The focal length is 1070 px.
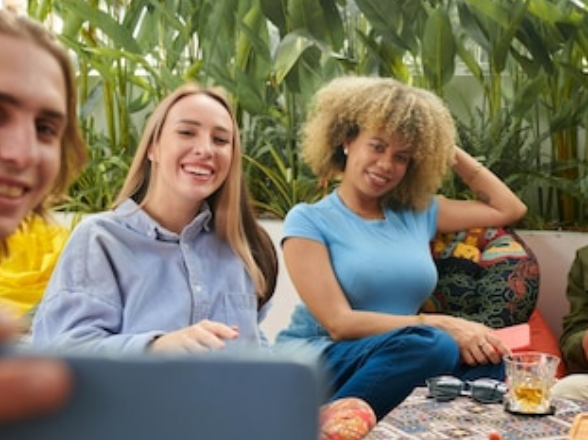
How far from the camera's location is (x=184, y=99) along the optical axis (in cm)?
230

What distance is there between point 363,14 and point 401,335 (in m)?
1.36

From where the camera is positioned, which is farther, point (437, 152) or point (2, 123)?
point (437, 152)

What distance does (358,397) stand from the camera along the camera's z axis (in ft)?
8.26

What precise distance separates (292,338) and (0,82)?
7.09 feet

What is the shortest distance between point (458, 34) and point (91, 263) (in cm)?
198

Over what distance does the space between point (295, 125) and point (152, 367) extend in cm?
333

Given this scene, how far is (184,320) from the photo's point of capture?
2.07 meters

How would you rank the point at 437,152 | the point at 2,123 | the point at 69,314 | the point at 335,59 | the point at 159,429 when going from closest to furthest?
the point at 159,429
the point at 2,123
the point at 69,314
the point at 437,152
the point at 335,59

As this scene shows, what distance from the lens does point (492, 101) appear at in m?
3.56

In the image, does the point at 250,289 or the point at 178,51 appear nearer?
the point at 250,289

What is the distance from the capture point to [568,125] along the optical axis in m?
3.41

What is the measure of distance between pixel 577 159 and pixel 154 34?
1.57 m

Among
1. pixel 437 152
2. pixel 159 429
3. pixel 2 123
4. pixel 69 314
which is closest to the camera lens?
pixel 159 429

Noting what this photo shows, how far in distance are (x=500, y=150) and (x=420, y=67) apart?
0.55m

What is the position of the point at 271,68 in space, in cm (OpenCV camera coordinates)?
(-8, -51, 361)

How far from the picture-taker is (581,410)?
1947 millimetres

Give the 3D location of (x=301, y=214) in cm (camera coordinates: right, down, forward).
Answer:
(2, -1, 280)

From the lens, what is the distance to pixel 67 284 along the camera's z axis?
2039 millimetres

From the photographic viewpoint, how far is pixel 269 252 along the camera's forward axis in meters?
2.31

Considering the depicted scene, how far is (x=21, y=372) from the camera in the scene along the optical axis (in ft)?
1.29

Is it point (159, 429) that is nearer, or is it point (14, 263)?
point (159, 429)

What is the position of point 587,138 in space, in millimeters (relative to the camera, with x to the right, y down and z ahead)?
(969, -269, 3510)
